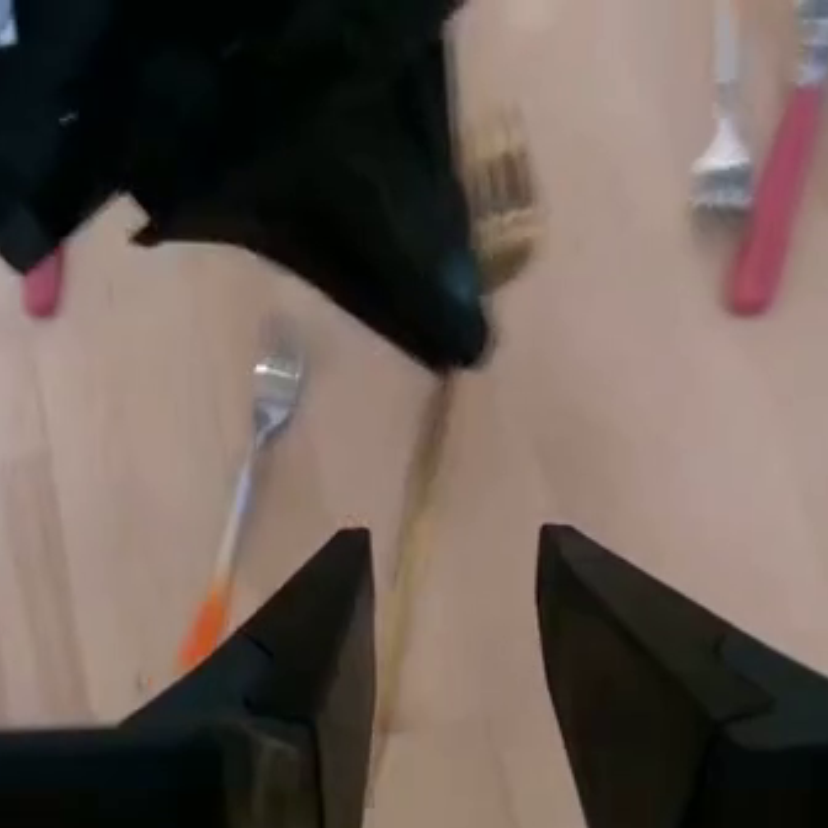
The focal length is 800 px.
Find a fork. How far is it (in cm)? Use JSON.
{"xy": [279, 370], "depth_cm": 37.8}
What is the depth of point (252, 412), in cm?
38.1
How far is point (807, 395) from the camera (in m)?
0.314
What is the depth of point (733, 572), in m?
0.311
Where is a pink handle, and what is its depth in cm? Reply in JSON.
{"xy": [765, 247], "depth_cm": 32.3}
